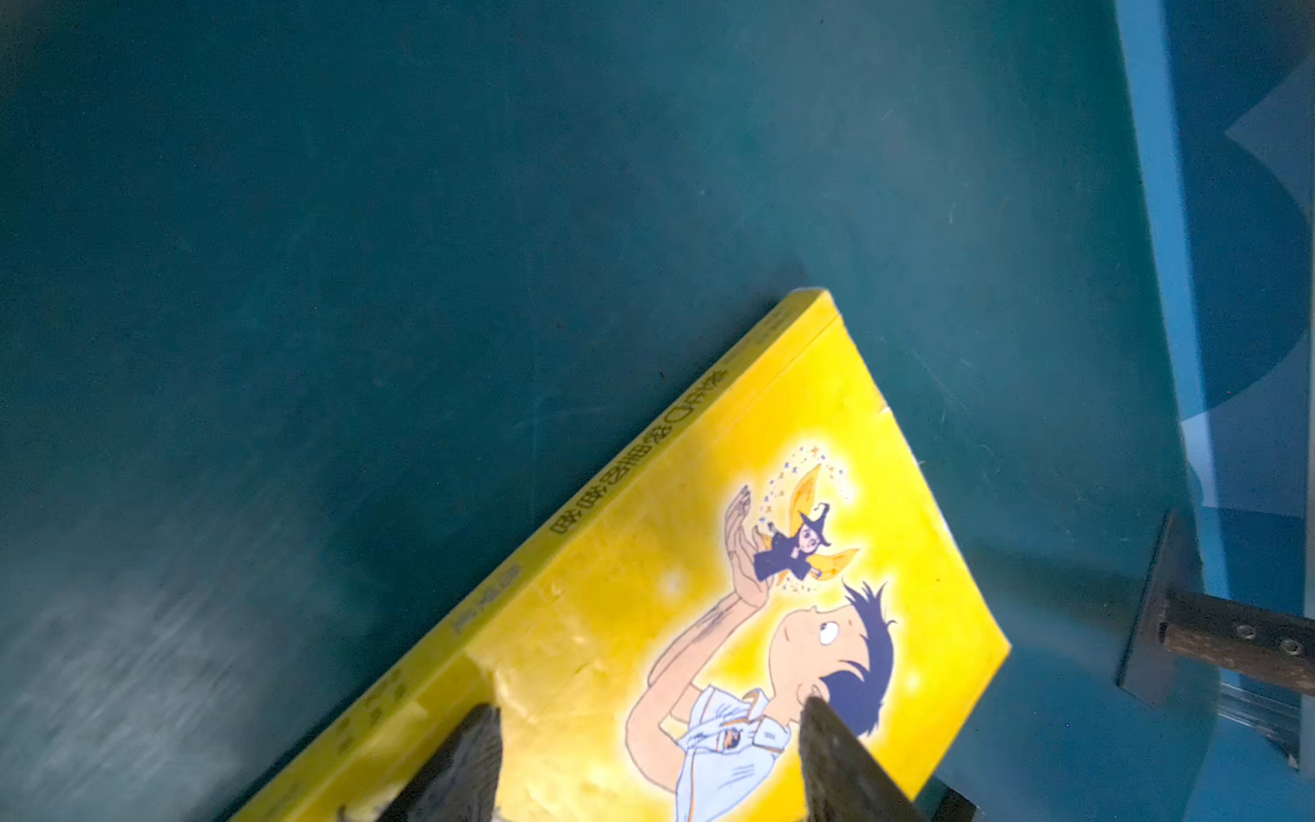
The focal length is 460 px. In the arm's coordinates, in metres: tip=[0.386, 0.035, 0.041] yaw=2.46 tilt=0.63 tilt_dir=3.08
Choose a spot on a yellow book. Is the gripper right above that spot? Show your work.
Yellow book: at (711, 606)
Where the gripper would land: (625, 650)
Error right in the image: about 0.024 m
Error up in the image: about 0.004 m
Image right, in the arm's axes = (cos(yaw), sin(yaw)) = (cos(2.46), sin(2.46)) = (-0.777, 0.630)
Image up, in the arm's axes = (-sin(yaw), cos(yaw)) = (-0.630, -0.777)
Move = error right * image right + error up * image up = 0.024 * (-0.777, 0.630) + 0.004 * (-0.630, -0.777) = (-0.021, 0.012) m
Goal = tip + move = (0.386, 0.035) + (-0.021, 0.012) = (0.365, 0.047) m
Distance to move = sqrt((-0.021)^2 + 0.012^2) = 0.024 m
Lined up (within 0.02 m)? 0.024 >= 0.02, so no
